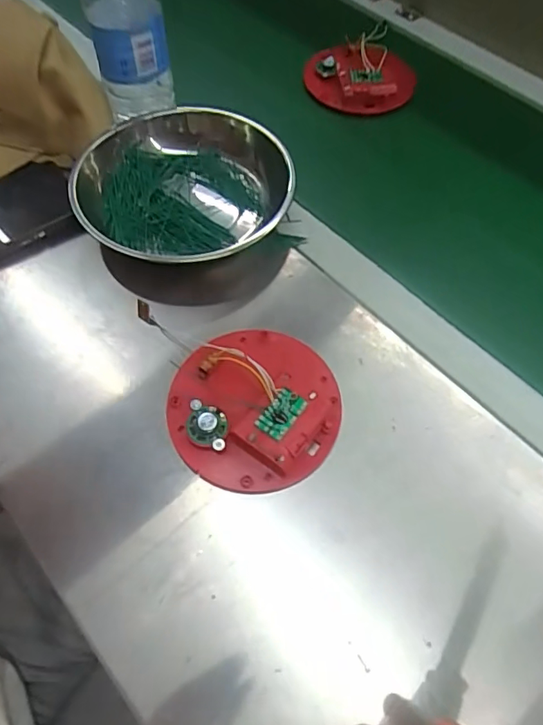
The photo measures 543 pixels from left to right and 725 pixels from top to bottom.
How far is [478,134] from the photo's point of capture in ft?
1.957

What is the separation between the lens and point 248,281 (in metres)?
0.451

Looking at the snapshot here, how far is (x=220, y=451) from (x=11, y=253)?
0.833ft

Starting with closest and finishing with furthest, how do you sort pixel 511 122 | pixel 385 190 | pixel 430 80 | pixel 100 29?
pixel 100 29 < pixel 430 80 < pixel 511 122 < pixel 385 190

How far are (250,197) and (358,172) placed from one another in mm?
251

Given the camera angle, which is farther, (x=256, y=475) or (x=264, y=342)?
(x=264, y=342)

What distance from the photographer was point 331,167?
0.653 meters

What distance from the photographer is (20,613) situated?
0.430m

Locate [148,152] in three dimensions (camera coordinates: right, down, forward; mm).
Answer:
(-113, -194, 469)

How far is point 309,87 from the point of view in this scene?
53.5 centimetres

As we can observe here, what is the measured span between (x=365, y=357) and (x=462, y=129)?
1.185 feet

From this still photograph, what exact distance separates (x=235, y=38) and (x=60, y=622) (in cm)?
60.0

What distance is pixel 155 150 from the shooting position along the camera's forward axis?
0.465 m

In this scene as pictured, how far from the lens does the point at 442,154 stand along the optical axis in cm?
63.0

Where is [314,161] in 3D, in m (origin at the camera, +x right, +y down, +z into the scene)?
(0.054, -0.255, 0.644)

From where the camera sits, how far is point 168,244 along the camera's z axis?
0.440 m

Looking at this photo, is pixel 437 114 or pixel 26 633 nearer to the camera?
pixel 26 633

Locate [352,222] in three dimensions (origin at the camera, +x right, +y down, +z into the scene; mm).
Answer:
(122, -210, 764)

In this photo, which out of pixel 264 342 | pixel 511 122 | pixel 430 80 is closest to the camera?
pixel 264 342

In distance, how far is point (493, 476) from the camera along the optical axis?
1.164 feet

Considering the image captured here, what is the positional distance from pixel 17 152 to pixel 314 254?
294mm

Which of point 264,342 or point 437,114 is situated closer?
point 264,342

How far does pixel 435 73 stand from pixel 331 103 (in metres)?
0.108
